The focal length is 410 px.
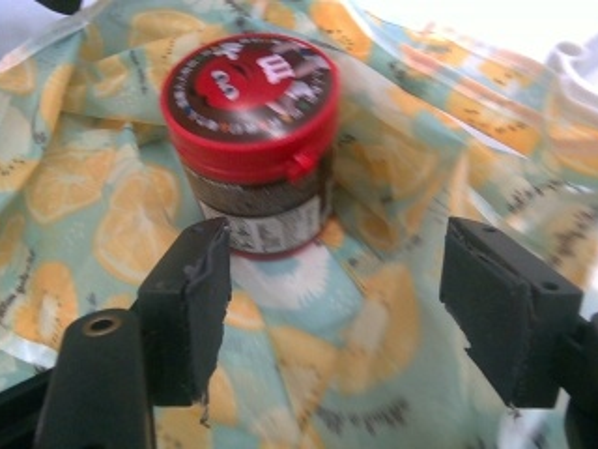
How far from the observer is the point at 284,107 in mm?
135

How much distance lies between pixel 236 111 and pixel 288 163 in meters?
0.024

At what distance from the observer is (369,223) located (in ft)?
0.639

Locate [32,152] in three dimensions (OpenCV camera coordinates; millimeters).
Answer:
(-119, -32, 181)

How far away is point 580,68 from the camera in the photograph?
226 millimetres

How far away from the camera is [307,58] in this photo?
0.150 meters

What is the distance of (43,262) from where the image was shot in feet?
0.547

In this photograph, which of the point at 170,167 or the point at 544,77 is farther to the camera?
the point at 170,167

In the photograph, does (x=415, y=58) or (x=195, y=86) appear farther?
(x=415, y=58)

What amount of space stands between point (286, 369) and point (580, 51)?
213mm

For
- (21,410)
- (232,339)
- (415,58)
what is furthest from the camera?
(415,58)

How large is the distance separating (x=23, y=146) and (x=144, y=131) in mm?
57

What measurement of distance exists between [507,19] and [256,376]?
0.298m

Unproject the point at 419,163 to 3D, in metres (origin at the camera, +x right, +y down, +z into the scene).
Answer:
(0.051, -0.026, 0.171)

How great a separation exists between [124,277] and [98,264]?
1.4 centimetres

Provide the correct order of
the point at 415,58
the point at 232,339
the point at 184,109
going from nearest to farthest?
the point at 184,109, the point at 232,339, the point at 415,58

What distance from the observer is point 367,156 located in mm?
189

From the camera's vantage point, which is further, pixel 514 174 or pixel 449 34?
pixel 449 34

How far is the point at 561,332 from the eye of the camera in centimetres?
7.0

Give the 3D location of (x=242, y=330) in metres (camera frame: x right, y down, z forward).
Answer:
(-0.023, 0.043, 0.164)

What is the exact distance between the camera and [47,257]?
0.167m

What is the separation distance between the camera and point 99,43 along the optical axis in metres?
0.205
